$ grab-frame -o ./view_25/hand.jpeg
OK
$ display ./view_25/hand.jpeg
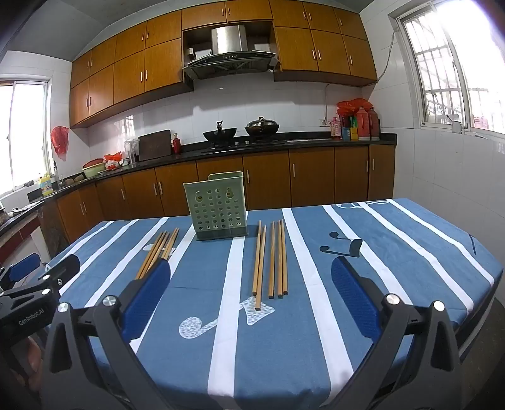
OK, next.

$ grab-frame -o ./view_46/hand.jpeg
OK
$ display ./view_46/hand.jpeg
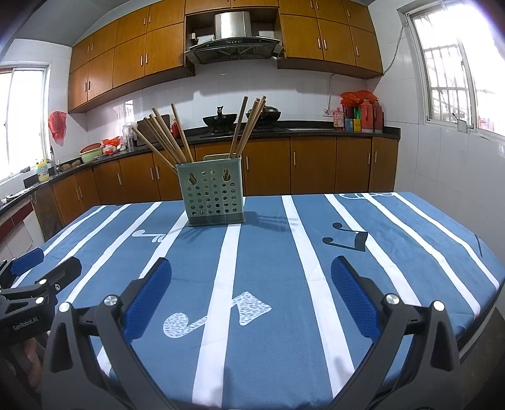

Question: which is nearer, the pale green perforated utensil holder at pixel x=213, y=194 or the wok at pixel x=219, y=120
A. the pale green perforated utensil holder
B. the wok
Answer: A. the pale green perforated utensil holder

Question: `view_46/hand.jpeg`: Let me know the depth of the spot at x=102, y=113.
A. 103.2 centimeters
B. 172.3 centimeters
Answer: B. 172.3 centimeters

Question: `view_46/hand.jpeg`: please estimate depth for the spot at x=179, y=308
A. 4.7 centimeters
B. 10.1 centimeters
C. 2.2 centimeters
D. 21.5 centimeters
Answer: D. 21.5 centimeters

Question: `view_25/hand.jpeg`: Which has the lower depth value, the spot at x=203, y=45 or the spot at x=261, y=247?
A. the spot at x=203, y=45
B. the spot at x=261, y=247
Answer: B. the spot at x=261, y=247

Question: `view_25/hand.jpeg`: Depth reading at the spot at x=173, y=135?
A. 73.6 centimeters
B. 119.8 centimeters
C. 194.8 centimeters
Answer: C. 194.8 centimeters

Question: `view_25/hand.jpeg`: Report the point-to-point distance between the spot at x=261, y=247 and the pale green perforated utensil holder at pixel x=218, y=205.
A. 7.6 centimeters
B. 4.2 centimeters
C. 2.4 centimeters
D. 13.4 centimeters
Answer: D. 13.4 centimeters

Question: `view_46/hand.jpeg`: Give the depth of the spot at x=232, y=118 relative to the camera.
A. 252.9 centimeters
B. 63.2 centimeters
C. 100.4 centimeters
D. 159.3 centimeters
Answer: D. 159.3 centimeters

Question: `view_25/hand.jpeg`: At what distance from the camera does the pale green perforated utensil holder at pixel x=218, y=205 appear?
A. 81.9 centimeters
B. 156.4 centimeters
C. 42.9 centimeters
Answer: C. 42.9 centimeters

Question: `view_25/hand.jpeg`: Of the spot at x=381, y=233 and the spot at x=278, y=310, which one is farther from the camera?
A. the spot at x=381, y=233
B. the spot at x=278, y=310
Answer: A. the spot at x=381, y=233

